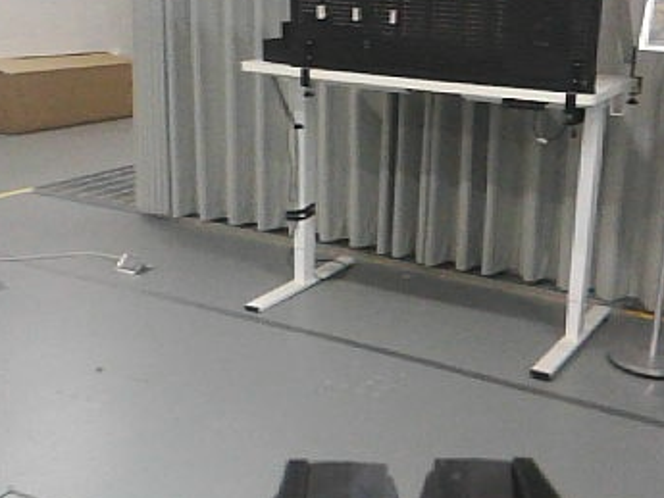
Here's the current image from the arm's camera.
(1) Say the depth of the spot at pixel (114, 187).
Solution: 4.739 m
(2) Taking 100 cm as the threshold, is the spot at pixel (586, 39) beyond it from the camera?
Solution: Yes
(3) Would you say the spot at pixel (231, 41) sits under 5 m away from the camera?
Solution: Yes
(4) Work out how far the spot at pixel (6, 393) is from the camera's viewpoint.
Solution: 2.592 m
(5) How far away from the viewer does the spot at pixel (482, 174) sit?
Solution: 3.387 m
